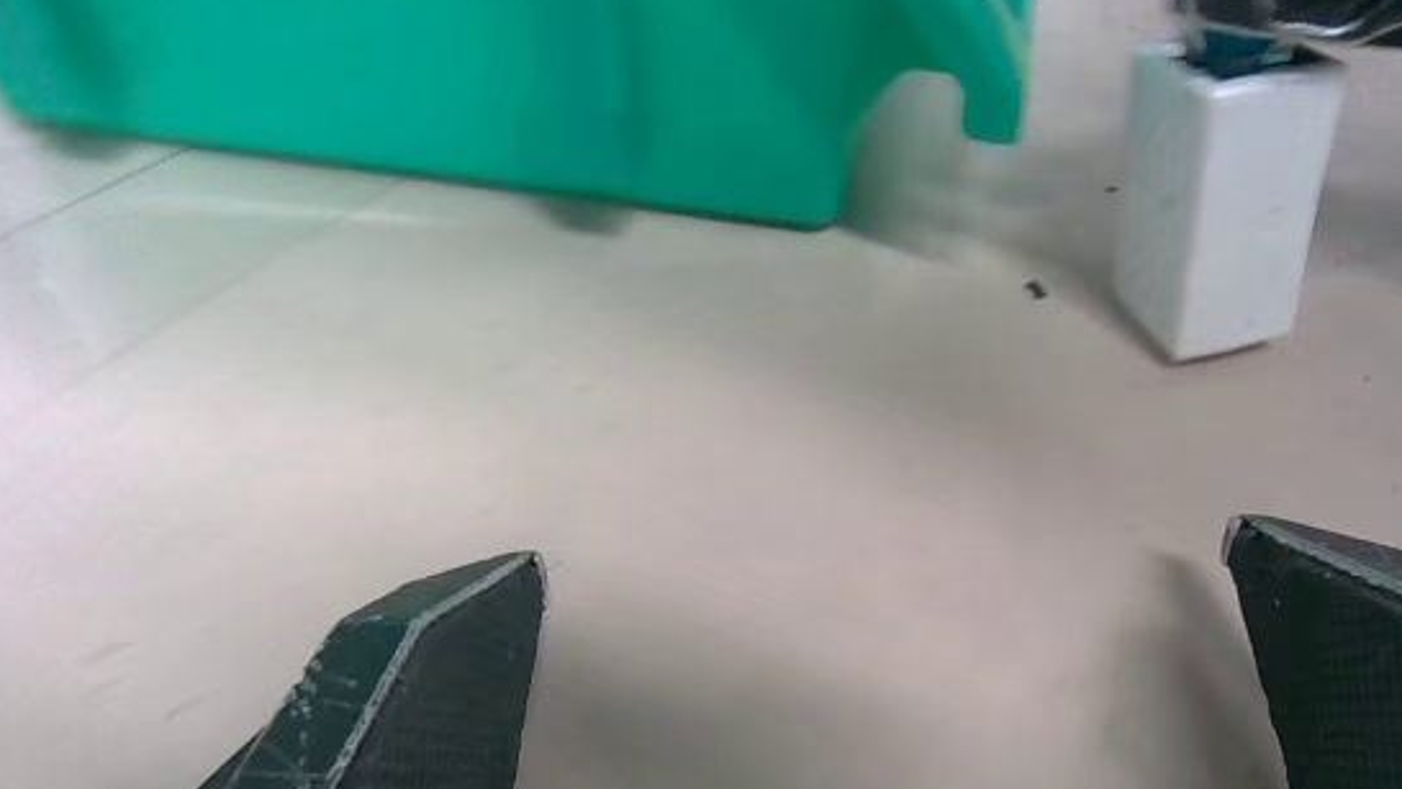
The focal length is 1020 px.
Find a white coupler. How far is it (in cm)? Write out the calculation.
Location: (1226, 199)
Edge pixels: (1118, 188), (1315, 211)
Size in pixels = √((1315 - 1118)² + (211 - 188)²) = 198 px
Actual size ≈ 2.5 cm
Distance = focal length × actual size / size in pixels = 1020 × 2.5 / 198 = 12.9 cm
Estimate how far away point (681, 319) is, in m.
0.145
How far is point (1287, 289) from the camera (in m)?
0.132
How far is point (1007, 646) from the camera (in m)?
0.105
